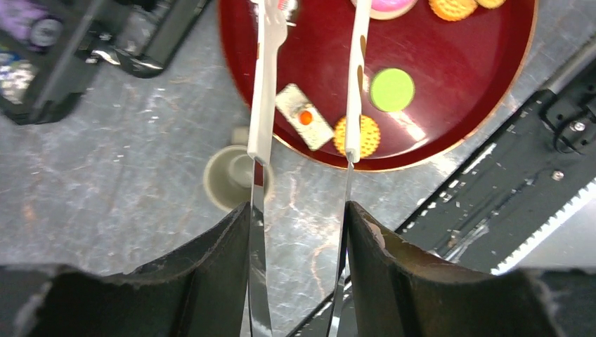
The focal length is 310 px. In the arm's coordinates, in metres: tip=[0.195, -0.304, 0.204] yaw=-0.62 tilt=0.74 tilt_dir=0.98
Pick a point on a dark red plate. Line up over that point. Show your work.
Dark red plate: pixel (460, 56)
Spot straight below the gripper: (305, 161)
Gap right in the image ≈ 0.160 m
Gap up in the image ≈ 0.111 m
Image right, in the arm's axes = (cos(yaw), sin(yaw)) = (cos(-0.62), sin(-0.62)) = (0.814, -0.581)
Image up, in the arm's axes = (-sin(yaw), cos(yaw)) = (0.581, 0.814)
Move = gap right * image right + gap up * image up = 0.160 * (0.814, -0.581) + 0.111 * (0.581, 0.814) = (0.195, -0.003) m
Goal = tip + move = (0.195, -0.304) + (0.195, -0.003) = (0.390, -0.307) m
Distance to move = sqrt(0.195^2 + (-0.003)^2) = 0.195 m
Lined up already (within 0.02 m)? 0.195 >= 0.02, so no
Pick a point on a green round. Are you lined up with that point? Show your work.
Green round: pixel (391, 86)
Spot straight below the gripper: (305, 161)
Gap right in the image ≈ 0.089 m
Gap up in the image ≈ 0.081 m
Image right, in the arm's axes = (cos(yaw), sin(yaw)) = (cos(-0.62), sin(-0.62)) = (0.814, -0.581)
Image up, in the arm's axes = (-sin(yaw), cos(yaw)) = (0.581, 0.814)
Move = gap right * image right + gap up * image up = 0.089 * (0.814, -0.581) + 0.081 * (0.581, 0.814) = (0.120, 0.014) m
Goal = tip + move = (0.195, -0.304) + (0.120, 0.014) = (0.315, -0.290) m
Distance to move = sqrt(0.120^2 + 0.014^2) = 0.121 m
Lined up (within 0.02 m)? 0.121 >= 0.02, so no
